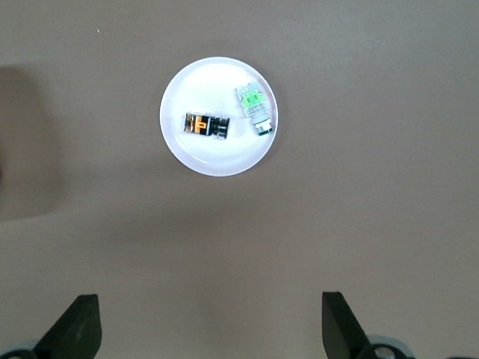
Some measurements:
Across, is the plate bigger than 30 centimetres?
a: No
b: Yes
a: No
How far is the plate from where the picture was taken?
a: 103 centimetres
b: 61 centimetres
b: 61 centimetres
